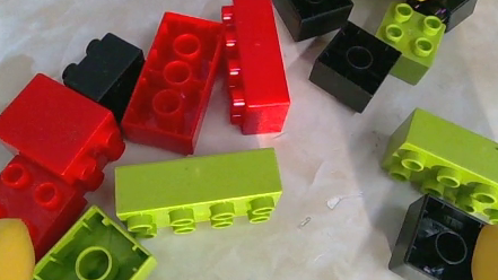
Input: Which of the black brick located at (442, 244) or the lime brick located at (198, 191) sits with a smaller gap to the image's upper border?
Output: The lime brick
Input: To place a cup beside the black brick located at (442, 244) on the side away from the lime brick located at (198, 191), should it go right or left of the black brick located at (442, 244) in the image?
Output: Right
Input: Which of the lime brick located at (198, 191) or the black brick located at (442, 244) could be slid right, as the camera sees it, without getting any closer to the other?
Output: The black brick
